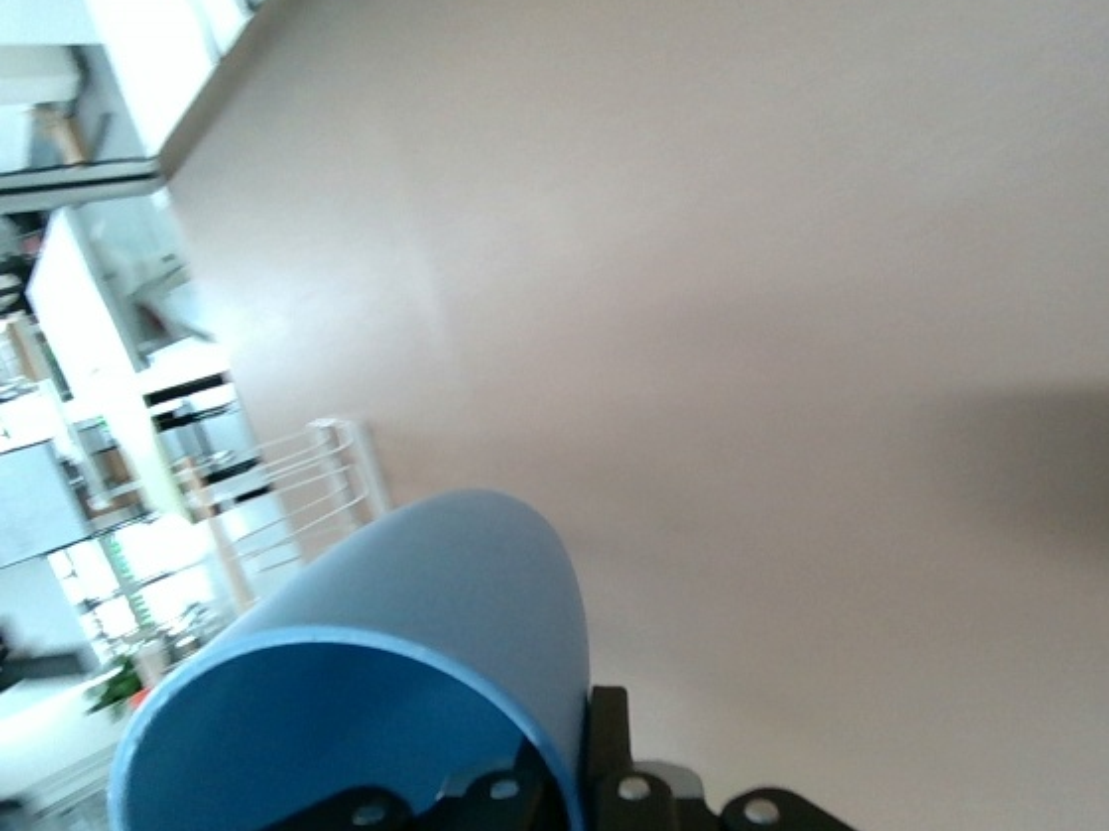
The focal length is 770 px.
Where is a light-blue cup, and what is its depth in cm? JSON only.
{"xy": [425, 649], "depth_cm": 12.0}
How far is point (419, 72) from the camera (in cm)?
56.0
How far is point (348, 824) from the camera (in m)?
0.106
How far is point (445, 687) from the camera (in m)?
0.211
